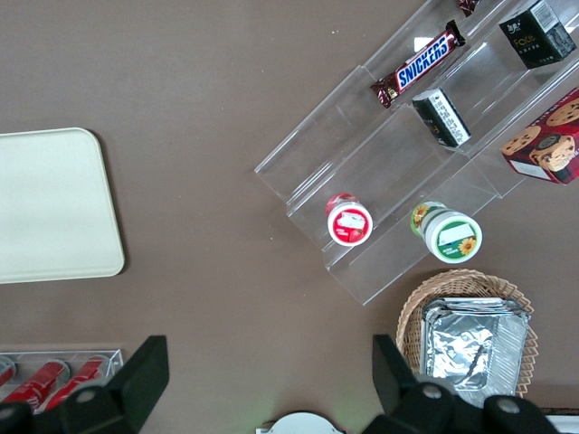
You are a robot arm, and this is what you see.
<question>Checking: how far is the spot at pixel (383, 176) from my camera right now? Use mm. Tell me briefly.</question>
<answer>Measured from the camera, the spot at pixel (383, 176) is 581 millimeters away.</answer>
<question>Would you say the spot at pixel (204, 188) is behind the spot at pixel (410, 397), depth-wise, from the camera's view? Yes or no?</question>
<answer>yes</answer>
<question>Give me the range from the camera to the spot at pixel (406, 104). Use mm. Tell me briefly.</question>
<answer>Along the camera's viewing axis, the spot at pixel (406, 104) is 535 millimeters out.</answer>
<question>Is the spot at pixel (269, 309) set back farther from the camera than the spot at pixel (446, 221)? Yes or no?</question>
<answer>yes</answer>
